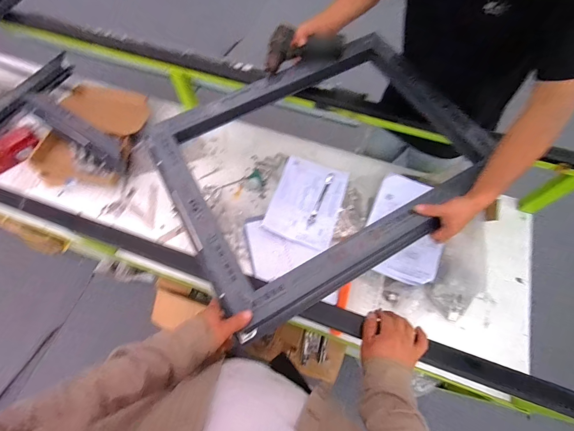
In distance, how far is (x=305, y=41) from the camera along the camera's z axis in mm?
769

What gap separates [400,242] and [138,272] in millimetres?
1079

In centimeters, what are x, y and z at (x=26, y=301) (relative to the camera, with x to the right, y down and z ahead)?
(-131.8, 43.2, 148.1)

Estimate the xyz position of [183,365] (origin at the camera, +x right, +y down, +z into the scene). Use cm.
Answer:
(-15.0, 21.6, 42.4)

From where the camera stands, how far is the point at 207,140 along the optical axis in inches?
41.73

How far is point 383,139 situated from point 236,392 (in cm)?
94.0

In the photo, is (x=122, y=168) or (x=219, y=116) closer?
(x=219, y=116)

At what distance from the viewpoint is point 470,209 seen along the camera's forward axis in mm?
578

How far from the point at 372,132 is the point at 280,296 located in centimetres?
76.0

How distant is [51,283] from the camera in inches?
56.58

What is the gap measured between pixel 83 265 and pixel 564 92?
70.98 inches

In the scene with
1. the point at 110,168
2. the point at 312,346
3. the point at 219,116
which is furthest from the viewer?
the point at 312,346

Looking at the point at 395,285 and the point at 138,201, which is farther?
the point at 138,201

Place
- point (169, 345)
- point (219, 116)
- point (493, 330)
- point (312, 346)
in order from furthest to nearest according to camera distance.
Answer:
point (312, 346), point (493, 330), point (219, 116), point (169, 345)

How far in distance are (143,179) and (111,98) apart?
0.344 metres

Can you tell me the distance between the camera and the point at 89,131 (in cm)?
92.3

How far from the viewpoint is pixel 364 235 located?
23.61 inches

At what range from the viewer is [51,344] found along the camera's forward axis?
1351 millimetres

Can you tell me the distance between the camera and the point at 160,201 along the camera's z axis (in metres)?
0.949

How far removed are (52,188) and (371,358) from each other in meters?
1.083

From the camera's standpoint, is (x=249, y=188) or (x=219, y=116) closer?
(x=219, y=116)

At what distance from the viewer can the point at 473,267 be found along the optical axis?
29.09 inches

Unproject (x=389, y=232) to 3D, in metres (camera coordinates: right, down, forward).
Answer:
(0.208, 0.035, 0.596)
